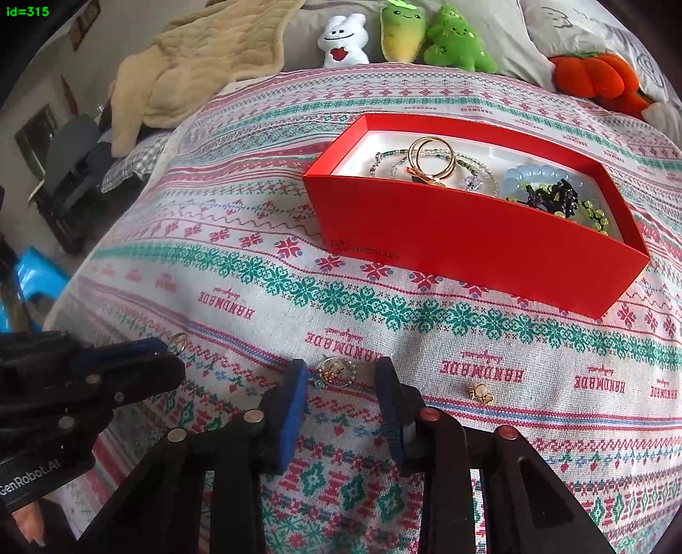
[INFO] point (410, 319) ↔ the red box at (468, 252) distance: 0.044 m
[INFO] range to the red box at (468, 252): 0.114 m
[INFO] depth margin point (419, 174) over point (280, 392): 0.031 m
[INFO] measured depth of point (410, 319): 0.125 m
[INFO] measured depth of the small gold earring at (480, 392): 0.100 m
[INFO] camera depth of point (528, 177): 0.112 m
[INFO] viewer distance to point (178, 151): 0.470 m
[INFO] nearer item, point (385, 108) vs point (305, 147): Point (305, 147)
